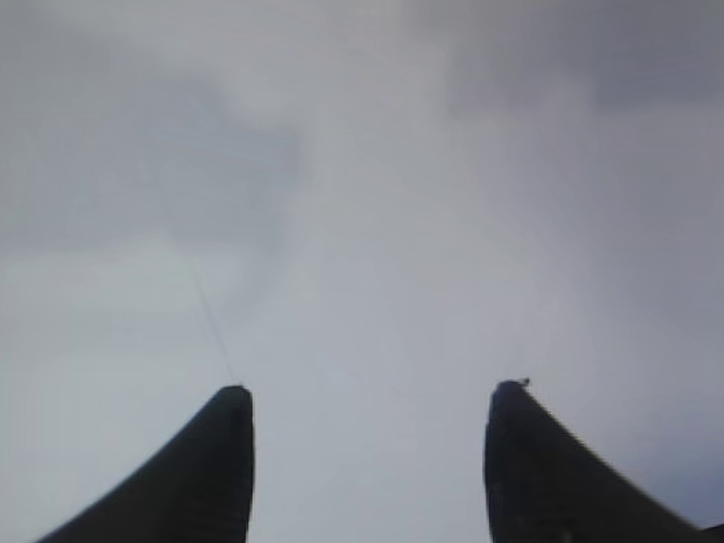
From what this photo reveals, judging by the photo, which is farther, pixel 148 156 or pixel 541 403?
pixel 541 403

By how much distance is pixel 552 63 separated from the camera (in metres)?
0.241

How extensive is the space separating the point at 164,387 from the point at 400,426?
93 millimetres

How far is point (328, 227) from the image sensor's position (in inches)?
9.73

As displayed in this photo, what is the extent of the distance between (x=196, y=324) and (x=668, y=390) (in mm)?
187

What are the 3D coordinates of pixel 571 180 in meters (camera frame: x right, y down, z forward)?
(0.079, -0.034, 0.249)

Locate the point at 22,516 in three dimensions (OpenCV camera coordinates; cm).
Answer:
(-13.2, 9.5, 26.1)

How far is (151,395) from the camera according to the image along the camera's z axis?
0.837ft

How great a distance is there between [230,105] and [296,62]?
1.11 inches

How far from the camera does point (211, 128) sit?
0.239 metres

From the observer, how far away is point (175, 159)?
240 mm

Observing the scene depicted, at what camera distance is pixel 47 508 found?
10.27 inches

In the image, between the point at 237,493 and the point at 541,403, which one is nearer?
the point at 237,493

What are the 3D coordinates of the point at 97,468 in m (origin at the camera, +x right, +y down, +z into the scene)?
(-0.102, 0.076, 0.259)

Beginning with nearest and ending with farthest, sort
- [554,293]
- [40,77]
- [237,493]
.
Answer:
[237,493] → [40,77] → [554,293]

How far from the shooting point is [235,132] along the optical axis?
23.9 cm

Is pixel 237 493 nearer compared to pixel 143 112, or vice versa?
pixel 237 493

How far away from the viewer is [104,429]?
25.6 cm

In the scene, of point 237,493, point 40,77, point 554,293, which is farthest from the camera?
point 554,293

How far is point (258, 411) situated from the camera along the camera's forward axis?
0.849ft

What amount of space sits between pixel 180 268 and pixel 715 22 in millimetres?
216

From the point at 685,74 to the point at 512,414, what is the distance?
0.636 feet

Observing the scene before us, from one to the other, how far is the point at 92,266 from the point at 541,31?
0.185m
